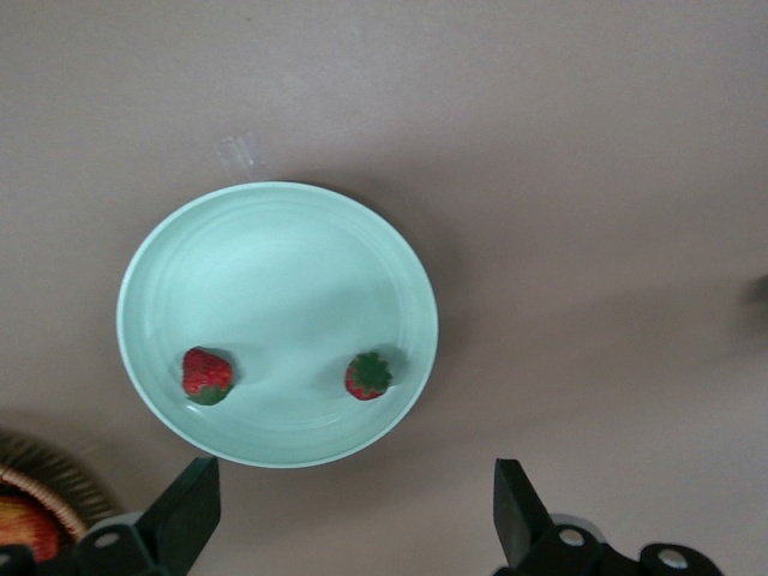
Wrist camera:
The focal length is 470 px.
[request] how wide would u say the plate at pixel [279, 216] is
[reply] 19.7 centimeters
